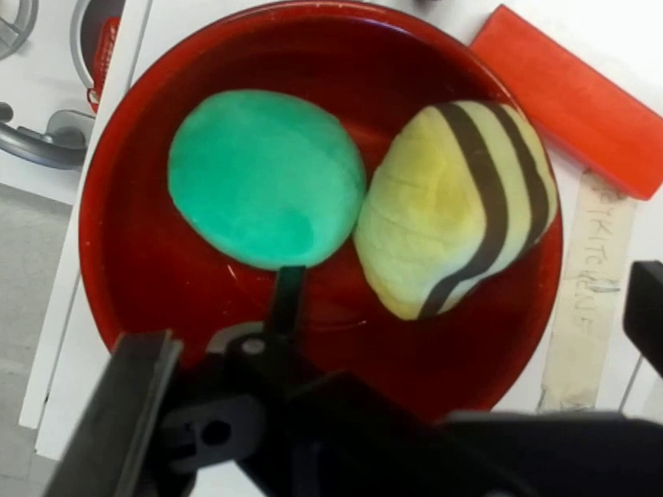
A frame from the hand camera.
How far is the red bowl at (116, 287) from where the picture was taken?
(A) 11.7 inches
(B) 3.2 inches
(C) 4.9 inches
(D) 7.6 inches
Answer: D
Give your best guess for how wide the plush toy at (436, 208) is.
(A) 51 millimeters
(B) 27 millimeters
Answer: A
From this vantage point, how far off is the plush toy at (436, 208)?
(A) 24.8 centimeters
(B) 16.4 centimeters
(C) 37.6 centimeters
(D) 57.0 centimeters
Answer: B
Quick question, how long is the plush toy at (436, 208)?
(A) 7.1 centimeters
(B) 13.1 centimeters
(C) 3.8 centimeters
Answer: A
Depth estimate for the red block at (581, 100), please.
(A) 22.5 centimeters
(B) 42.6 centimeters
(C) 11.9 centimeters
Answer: A
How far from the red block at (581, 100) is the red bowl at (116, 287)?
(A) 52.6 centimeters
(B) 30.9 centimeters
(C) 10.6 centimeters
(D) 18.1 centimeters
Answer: D
